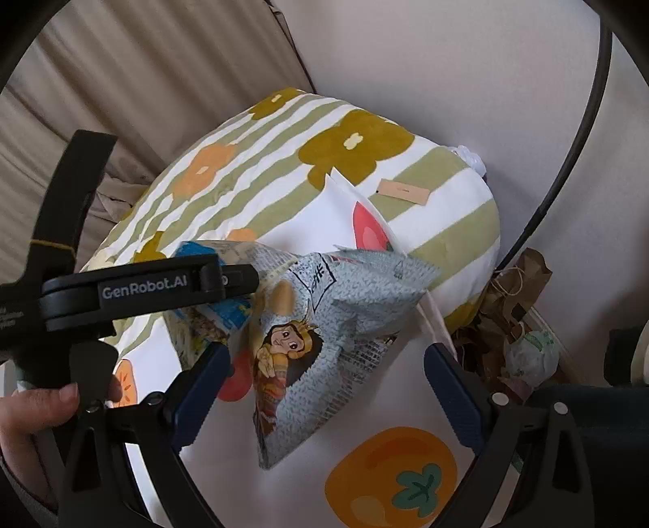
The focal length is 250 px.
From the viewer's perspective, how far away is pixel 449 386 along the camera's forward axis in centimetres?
8.1

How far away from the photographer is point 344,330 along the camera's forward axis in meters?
0.104

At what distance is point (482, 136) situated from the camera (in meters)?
0.444

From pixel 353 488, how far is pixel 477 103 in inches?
26.77

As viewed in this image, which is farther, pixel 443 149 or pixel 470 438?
pixel 443 149

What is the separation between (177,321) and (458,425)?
0.481 ft

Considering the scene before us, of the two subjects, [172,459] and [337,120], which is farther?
[337,120]

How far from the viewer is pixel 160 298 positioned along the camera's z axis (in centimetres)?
8.0

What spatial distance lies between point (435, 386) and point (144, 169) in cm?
133.1

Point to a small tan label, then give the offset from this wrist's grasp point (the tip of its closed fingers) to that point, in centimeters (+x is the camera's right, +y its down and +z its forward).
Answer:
(404, 194), offset (14.0, -18.1, 27.8)

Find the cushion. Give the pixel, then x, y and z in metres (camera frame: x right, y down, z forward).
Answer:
(446,228), at (0.201, -0.079, 0.370)

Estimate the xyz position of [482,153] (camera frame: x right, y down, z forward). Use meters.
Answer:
(0.403, -0.313, 0.481)

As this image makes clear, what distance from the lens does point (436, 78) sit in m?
0.422

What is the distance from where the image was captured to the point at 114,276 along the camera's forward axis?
6.4 centimetres

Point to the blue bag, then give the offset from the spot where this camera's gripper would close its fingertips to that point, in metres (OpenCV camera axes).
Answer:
[211, 313], offset (-0.060, -0.017, -0.010)

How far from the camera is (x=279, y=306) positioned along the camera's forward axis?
0.116 meters

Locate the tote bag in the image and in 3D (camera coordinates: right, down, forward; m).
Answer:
(390, 398), at (0.041, 0.076, 0.139)

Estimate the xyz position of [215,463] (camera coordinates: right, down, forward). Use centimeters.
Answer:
(-9.0, 15.3, 14.6)

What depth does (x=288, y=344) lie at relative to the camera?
0.344 ft

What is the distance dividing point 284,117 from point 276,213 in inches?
17.47

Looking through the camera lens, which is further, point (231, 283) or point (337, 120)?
point (337, 120)
